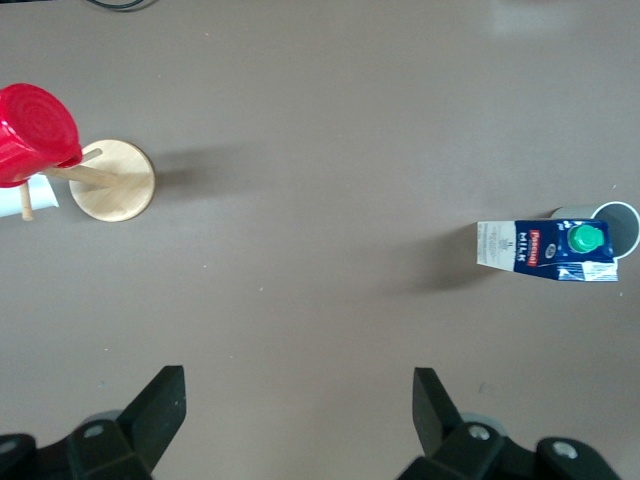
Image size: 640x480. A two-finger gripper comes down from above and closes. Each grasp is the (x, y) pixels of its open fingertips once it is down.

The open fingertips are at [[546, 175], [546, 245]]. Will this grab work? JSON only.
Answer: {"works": false, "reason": "finger_hits_object"}

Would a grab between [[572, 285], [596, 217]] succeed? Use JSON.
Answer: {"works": true}

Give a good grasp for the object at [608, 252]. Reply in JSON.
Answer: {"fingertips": [[562, 283], [571, 212]]}

